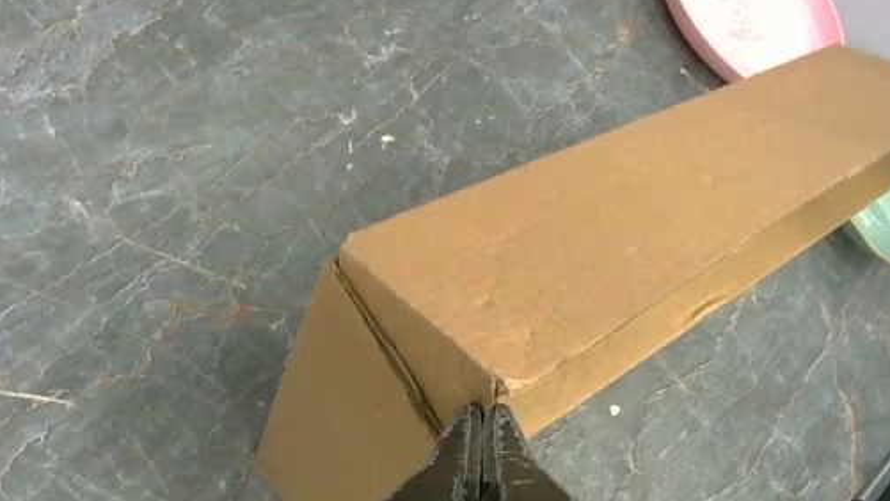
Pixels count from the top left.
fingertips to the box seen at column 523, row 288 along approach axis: 1 inch
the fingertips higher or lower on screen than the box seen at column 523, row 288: lower
